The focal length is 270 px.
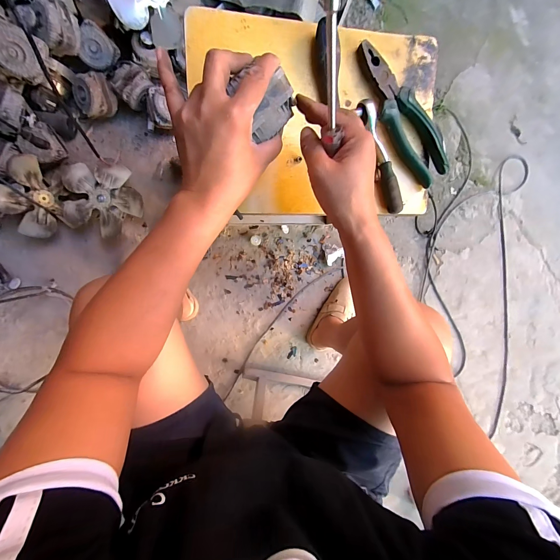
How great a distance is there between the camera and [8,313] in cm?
70.1

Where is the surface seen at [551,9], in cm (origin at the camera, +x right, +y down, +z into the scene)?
(88.5, -88.1, 87.6)

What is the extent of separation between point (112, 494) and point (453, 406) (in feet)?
0.946

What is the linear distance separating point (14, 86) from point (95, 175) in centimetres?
23.4

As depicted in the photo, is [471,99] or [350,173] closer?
[350,173]

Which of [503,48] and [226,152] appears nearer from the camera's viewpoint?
[226,152]

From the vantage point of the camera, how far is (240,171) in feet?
0.831

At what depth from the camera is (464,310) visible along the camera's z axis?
0.902 metres

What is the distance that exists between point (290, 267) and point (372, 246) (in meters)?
0.548

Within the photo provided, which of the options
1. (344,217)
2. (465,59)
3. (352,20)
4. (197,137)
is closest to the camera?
(197,137)

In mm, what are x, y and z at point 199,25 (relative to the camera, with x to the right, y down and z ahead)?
(-94, -297, 313)

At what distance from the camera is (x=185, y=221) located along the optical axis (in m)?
0.249

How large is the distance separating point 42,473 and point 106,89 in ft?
2.569

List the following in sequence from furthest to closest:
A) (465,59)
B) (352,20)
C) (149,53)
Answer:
(465,59) → (352,20) → (149,53)

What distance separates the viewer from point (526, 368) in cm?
94.7

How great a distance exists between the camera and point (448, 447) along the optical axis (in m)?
0.236

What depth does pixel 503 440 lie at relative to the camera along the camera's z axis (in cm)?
94.5

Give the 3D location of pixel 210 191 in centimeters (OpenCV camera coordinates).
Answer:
(-6.4, -8.1, 24.7)

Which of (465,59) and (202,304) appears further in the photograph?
(465,59)

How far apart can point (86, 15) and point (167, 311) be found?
826mm

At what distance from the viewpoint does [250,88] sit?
231 millimetres

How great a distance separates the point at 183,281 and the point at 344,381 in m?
0.311

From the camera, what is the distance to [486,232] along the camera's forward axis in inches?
34.91
